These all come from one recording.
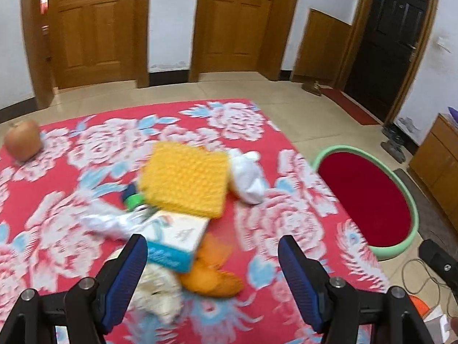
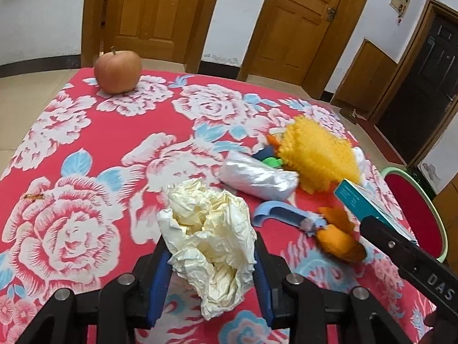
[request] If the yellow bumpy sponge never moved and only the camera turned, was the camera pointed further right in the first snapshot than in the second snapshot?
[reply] Yes.
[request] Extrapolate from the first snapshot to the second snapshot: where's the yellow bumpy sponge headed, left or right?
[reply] Right.
